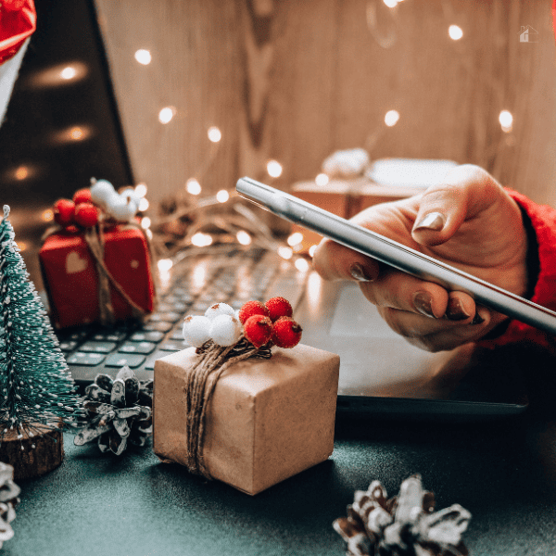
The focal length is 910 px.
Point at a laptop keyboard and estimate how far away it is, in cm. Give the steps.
Pixel: (177, 304)
Endpoints: (69, 365), (283, 259)
Apparent span = sqrt((283 - 69)^2 + (365 - 259)^2) = 239 px
Physical span: about 17.1 cm
Distance = focal length * physical span / apparent span = 910 * 17.1 / 239 = 65.1 cm
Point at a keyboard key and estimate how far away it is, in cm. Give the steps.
Pixel: (125, 360)
Endpoints: (106, 360), (145, 359)
Apparent span = sqrt((145 - 106)^2 + (360 - 359)^2) = 39 px
Physical span: about 2.2 cm
Distance = focal length * physical span / apparent span = 910 * 2.2 / 39 = 51.3 cm
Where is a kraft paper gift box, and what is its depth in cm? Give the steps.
Pixel: (253, 416)
Endpoints: (153, 423), (334, 409)
Apparent span = sqrt((334 - 153)^2 + (423 - 409)^2) = 182 px
Physical span: about 8.5 cm
Distance = focal length * physical span / apparent span = 910 * 8.5 / 182 = 42.5 cm
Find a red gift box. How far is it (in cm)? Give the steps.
Pixel: (84, 276)
Endpoints: (44, 280), (150, 271)
Apparent span = sqrt((150 - 44)^2 + (280 - 271)^2) = 106 px
Physical span: about 6.9 cm
Distance = focal length * physical span / apparent span = 910 * 6.9 / 106 = 59.2 cm
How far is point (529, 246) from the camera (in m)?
0.590
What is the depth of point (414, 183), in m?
0.813
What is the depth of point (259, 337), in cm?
43.0
